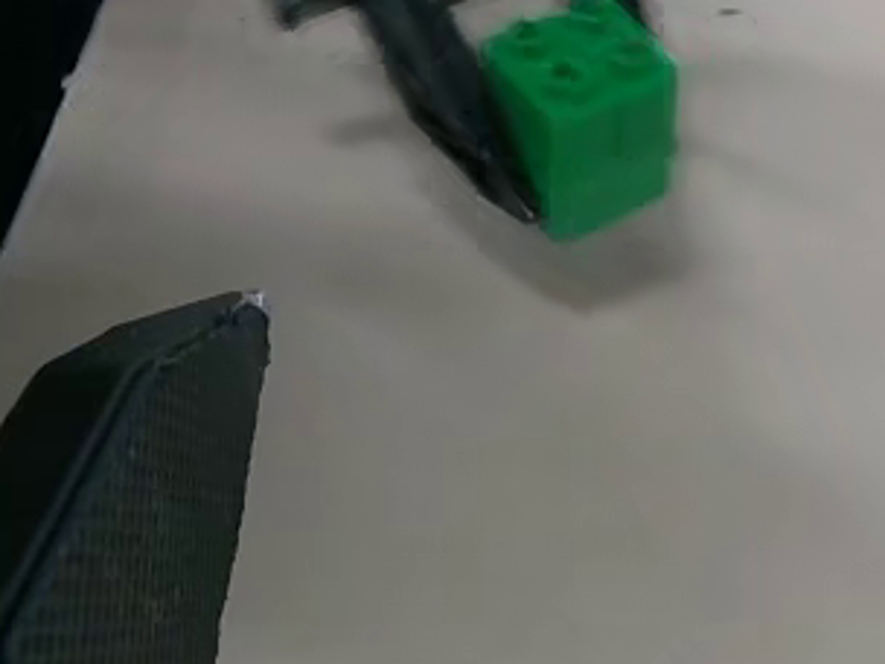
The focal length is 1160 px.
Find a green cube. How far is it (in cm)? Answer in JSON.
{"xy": [580, 80], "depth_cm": 26.1}
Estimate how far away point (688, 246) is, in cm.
28.7
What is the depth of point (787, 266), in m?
0.28
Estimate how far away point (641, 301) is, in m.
0.27
